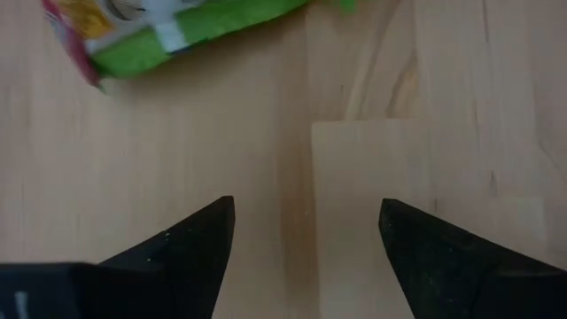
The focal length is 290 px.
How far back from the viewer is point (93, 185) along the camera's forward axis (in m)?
0.12

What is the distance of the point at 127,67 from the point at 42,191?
0.07 m

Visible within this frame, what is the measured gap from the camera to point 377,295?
0.12 meters

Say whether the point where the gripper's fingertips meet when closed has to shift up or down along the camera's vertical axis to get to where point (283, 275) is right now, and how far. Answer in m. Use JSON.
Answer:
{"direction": "down", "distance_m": 0.027}

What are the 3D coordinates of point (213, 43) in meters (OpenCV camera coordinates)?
(-0.031, -0.051, 0.122)

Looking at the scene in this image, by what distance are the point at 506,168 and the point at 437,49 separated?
2.27 inches

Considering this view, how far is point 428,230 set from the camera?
7.7 centimetres

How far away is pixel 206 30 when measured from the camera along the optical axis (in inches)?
4.34

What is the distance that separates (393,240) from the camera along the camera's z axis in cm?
9.5

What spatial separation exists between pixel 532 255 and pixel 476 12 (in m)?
0.10

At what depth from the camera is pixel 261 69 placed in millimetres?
121

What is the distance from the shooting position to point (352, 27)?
0.12m

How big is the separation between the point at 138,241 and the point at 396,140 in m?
0.12

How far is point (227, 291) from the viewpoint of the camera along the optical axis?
11.7 cm

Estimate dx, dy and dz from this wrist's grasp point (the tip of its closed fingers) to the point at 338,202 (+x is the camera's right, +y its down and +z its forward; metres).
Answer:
(0.012, -0.002, 0.008)

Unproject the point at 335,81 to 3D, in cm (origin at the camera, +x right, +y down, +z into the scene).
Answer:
(2.1, -3.4, 12.1)

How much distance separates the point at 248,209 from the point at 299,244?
0.03 metres

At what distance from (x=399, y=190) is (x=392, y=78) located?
4.7 cm

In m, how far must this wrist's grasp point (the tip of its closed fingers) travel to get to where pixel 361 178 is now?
0.03

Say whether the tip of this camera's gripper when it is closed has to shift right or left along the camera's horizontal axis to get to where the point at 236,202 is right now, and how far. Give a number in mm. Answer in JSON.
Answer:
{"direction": "left", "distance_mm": 30}

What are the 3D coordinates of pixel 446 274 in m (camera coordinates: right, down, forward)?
(0.040, 0.028, 0.070)

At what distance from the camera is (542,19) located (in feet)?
0.40
